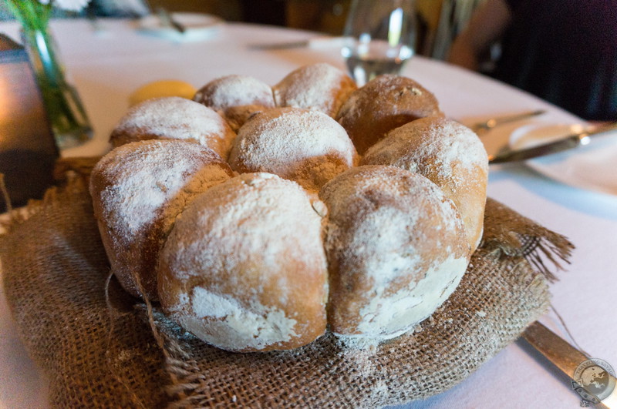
The flour dusted bread roll at (x=247, y=266) — how wide is it in reality in meters?
About 0.068 m.

Do you think the knife at (x=303, y=44) or the flour dusted bread roll at (x=247, y=266) is closer to the camera?
The flour dusted bread roll.

please estimate depth for the crusty bread at (x=294, y=209)
I need it in meters.
About 0.216 m.

What's the biggest dimension of the crusty bread at (x=294, y=209) in meters?
About 0.176 m.

